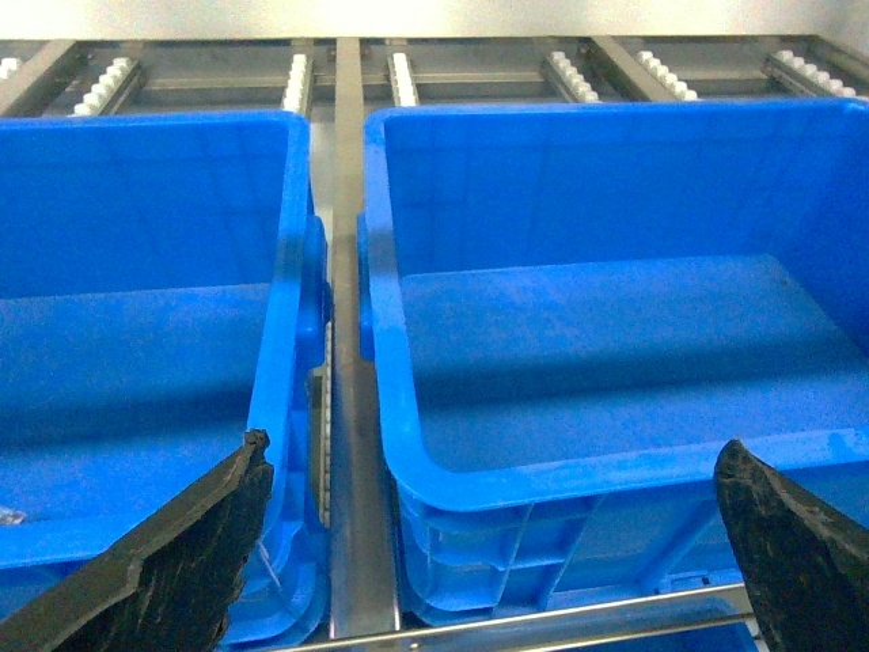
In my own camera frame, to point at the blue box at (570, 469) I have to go down.
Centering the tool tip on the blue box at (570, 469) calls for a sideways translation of 3.5 centimeters to the right.
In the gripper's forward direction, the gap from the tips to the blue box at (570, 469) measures 7.4 centimeters.
